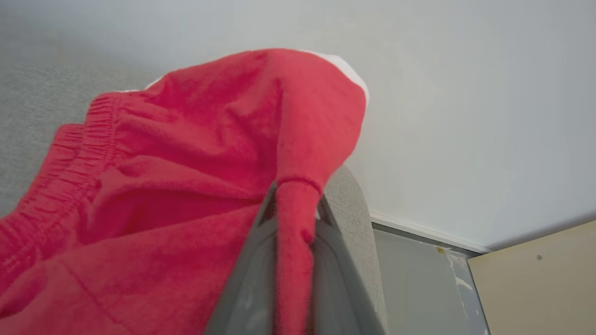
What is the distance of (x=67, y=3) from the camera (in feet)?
0.95

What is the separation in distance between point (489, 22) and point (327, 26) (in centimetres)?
18.3

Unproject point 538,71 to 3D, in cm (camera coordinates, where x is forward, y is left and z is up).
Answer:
(33.2, -31.7, 12.8)

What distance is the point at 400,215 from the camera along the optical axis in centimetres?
65.0

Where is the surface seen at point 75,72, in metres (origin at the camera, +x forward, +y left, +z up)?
(0.187, 0.157, 0.067)

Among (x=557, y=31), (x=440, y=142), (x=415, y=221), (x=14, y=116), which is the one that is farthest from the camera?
(x=415, y=221)

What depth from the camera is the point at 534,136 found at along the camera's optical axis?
1.403 feet

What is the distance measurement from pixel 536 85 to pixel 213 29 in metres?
0.43

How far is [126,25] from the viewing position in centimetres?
30.9

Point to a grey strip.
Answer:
(420,289)

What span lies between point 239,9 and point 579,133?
56.9 centimetres

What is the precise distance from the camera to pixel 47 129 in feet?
0.51

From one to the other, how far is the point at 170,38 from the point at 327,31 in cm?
18.6

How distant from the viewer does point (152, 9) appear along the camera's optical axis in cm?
29.6

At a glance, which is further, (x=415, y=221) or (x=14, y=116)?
(x=415, y=221)

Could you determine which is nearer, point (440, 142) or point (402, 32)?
point (402, 32)

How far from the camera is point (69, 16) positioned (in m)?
0.30

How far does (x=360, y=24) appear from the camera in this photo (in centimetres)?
30.4
